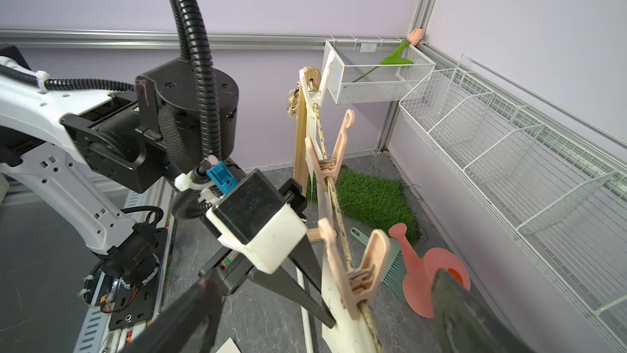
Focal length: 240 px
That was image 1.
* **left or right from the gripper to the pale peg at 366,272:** Right.
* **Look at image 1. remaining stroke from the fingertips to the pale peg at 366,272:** 32 mm.
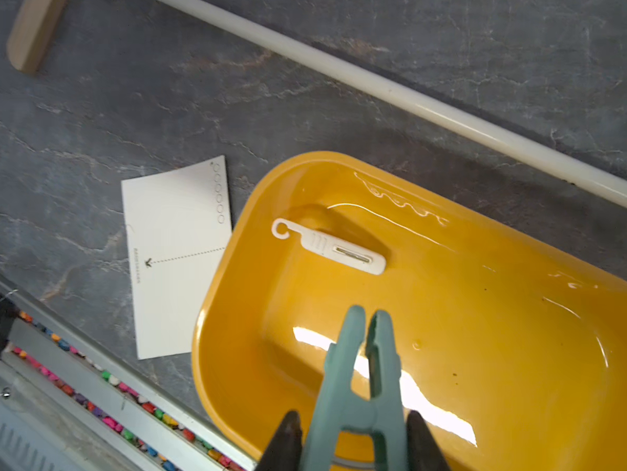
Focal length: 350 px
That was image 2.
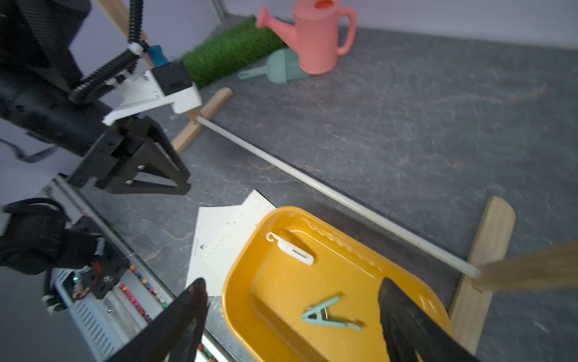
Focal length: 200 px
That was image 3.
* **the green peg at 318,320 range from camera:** 272 mm.
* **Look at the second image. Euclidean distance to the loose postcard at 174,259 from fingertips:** 243 mm.
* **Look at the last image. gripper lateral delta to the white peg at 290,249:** Left by 1 mm.
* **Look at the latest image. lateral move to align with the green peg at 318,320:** Right by 36 mm.
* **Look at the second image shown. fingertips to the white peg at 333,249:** 145 mm.
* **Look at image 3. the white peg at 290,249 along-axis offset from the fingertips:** 165 mm.
